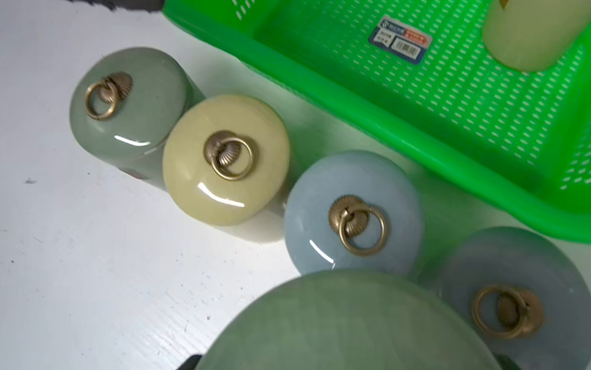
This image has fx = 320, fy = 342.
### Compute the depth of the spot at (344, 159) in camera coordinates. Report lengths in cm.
18.5 cm

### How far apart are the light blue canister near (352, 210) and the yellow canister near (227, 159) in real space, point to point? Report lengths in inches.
3.1 in

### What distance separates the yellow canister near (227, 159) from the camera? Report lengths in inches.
7.6 in

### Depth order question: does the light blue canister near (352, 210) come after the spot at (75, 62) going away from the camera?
No

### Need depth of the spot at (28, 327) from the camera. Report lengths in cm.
29.5 cm

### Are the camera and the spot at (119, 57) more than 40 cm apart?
No

